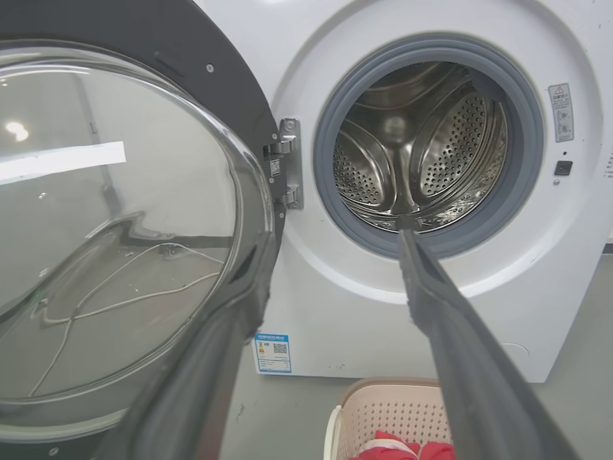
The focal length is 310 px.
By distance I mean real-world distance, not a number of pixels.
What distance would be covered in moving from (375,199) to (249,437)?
0.625 m

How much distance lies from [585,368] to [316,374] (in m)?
0.620

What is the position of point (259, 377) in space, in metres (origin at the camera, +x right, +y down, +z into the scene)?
(-0.102, 0.323, 0.714)

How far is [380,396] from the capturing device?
52.1 centimetres

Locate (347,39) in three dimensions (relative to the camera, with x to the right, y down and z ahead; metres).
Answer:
(0.052, -0.248, 0.398)

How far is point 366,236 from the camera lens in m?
0.527

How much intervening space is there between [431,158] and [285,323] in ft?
1.848

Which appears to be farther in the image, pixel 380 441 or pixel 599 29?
pixel 380 441

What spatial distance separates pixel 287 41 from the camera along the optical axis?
394 mm

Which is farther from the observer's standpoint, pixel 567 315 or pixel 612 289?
pixel 612 289

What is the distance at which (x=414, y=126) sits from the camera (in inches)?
30.83

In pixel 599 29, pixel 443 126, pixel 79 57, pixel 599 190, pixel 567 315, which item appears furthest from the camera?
pixel 443 126

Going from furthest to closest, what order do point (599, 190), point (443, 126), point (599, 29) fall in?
point (443, 126) → point (599, 190) → point (599, 29)

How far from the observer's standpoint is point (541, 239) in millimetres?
470

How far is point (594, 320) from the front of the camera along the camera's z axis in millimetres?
767

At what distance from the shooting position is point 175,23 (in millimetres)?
284

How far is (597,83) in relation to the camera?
349 millimetres

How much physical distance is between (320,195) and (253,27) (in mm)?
244

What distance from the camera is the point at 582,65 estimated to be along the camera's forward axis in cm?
35.1

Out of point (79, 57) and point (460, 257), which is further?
point (460, 257)

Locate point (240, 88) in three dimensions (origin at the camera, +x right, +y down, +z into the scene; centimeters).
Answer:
(-7.2, -15.6, 35.0)

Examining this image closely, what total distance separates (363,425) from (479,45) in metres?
0.606
